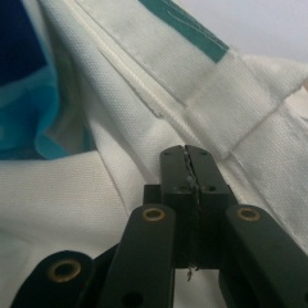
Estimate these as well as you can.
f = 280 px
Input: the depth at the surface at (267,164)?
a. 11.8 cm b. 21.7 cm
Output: a. 11.8 cm
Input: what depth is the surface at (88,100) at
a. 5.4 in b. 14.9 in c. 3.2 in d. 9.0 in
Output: a. 5.4 in
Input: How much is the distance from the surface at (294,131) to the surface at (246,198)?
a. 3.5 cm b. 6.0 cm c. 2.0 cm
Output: a. 3.5 cm
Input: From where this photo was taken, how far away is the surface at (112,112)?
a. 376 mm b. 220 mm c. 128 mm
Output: c. 128 mm
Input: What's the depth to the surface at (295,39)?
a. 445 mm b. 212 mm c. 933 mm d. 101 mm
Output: b. 212 mm
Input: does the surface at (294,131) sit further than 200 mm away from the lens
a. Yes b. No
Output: b. No
